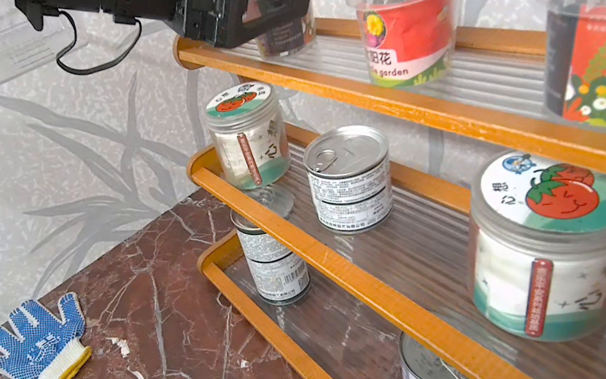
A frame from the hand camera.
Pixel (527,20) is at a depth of 0.499 metres.
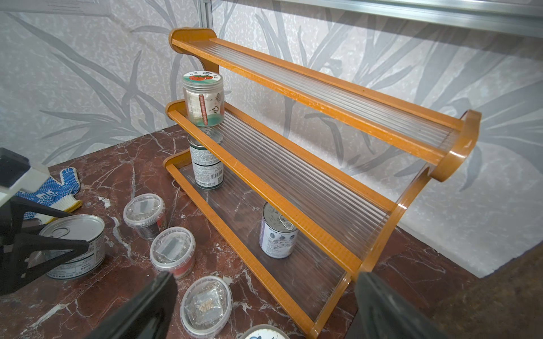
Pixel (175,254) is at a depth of 0.315 metres.
